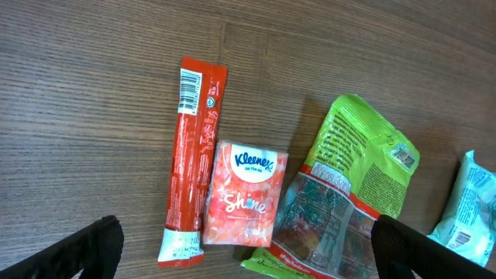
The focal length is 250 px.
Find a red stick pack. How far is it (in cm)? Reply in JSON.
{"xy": [204, 76], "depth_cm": 18.8}
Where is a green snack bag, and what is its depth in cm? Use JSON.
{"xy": [349, 185], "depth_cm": 22.2}
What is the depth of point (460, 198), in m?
0.299
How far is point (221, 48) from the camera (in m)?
0.196
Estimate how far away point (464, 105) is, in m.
0.313
